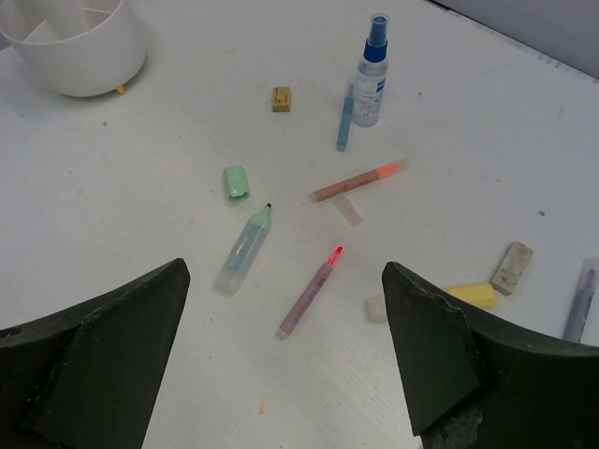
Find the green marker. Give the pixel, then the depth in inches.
(245, 247), 14.5 inches
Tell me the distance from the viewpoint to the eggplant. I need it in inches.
I can't see the eggplant here.
